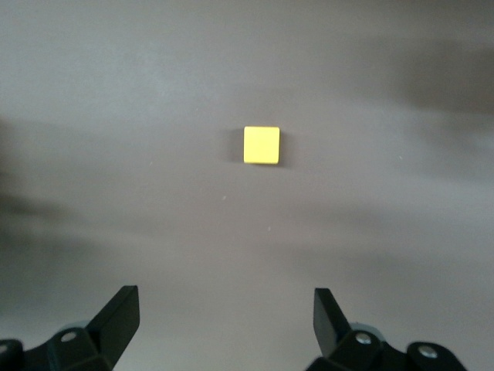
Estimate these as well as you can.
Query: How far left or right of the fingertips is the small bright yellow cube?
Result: Right 3.1 cm.
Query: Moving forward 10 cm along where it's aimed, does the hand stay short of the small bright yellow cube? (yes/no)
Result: Yes.
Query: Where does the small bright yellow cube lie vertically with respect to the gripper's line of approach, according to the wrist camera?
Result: Up 9.5 cm.
